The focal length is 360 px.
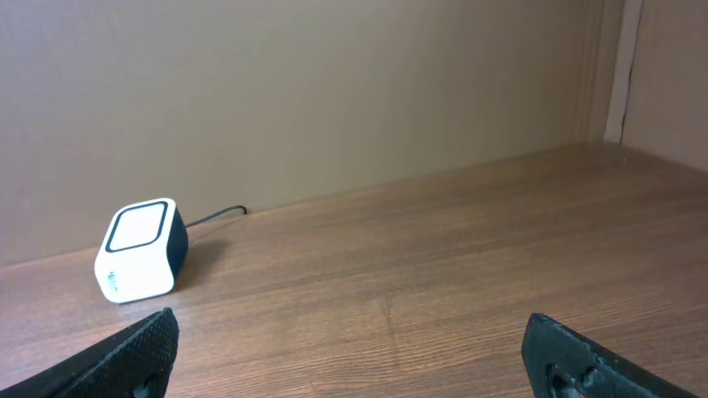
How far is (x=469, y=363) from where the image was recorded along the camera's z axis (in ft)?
0.946

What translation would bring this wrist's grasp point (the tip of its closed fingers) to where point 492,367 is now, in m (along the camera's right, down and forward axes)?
(0.112, 0.099, 0.186)

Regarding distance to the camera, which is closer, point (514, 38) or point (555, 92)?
point (514, 38)

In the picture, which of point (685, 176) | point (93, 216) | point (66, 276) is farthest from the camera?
point (93, 216)

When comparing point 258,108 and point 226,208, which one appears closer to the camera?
point 258,108

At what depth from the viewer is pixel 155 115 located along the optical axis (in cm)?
54.5

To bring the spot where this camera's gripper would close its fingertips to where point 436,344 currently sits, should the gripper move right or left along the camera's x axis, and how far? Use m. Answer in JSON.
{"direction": "right", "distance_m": 0.075}

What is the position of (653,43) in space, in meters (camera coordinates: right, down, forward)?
(0.465, -0.237, 0.547)

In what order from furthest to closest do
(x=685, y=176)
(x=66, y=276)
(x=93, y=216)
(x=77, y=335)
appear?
(x=93, y=216), (x=66, y=276), (x=685, y=176), (x=77, y=335)

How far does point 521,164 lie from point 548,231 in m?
0.217

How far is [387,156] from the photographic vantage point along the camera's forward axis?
617mm

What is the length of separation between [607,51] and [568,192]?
0.279 meters

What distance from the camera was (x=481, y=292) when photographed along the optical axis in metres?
0.356

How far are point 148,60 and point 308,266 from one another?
0.375 metres

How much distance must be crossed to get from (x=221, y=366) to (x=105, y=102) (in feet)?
1.421

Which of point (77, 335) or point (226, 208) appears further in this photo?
point (226, 208)

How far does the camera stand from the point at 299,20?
514mm

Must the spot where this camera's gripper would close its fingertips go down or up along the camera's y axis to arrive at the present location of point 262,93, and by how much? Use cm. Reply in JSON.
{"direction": "up", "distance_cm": 19.5}

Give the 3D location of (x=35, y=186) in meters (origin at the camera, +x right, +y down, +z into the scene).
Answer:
(-0.504, -0.018, 0.569)

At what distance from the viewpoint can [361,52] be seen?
54.2 centimetres

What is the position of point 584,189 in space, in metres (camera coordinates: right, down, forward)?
(0.329, -0.011, 0.500)

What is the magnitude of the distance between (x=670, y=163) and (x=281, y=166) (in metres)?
0.595

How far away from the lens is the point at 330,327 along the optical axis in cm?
35.2

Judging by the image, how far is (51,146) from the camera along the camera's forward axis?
1.791 ft

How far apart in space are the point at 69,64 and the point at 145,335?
0.591 m

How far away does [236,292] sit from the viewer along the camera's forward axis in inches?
16.95

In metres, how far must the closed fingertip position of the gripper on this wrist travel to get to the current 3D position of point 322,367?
0.246
